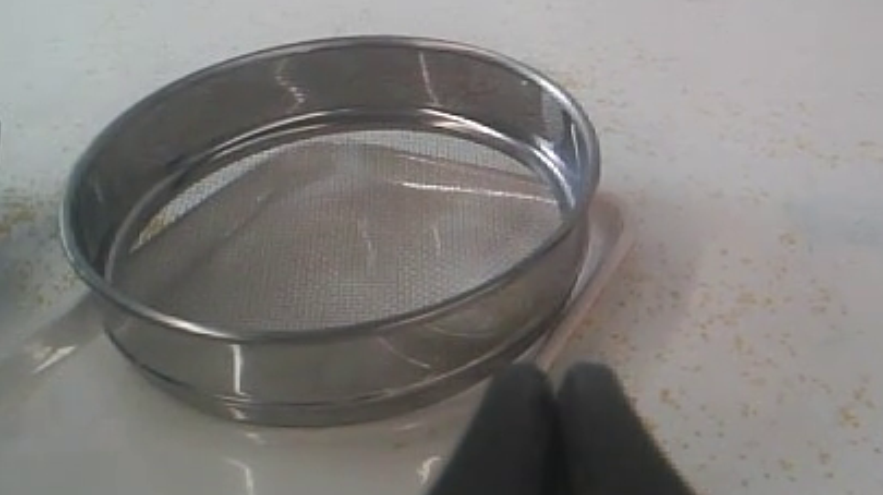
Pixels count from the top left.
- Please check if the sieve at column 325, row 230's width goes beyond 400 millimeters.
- no
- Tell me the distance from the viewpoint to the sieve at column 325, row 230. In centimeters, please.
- Depth: 47.8 centimeters.
